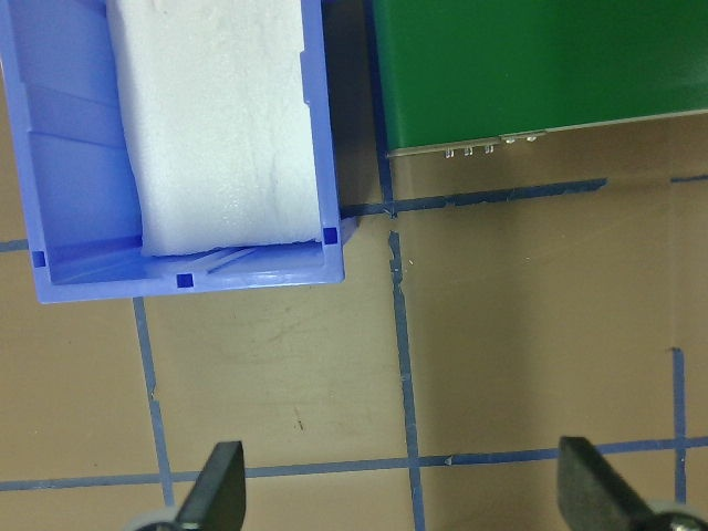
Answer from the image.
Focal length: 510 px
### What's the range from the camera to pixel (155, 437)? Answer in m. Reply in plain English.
Measured from the camera, pixel (155, 437) is 0.494 m away.

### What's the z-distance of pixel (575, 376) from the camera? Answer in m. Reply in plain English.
Pixel (575, 376) is at a depth of 0.460 m.

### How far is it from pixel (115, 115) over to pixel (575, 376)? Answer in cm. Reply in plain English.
The straight-line distance between pixel (115, 115) and pixel (575, 376) is 45.1 cm.

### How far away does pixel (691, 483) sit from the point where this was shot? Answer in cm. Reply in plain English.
Pixel (691, 483) lies at roughly 46.7 cm from the camera.

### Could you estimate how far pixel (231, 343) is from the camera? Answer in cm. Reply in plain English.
Measured from the camera, pixel (231, 343) is 47.5 cm away.

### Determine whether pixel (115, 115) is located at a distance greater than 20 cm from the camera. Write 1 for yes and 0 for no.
1

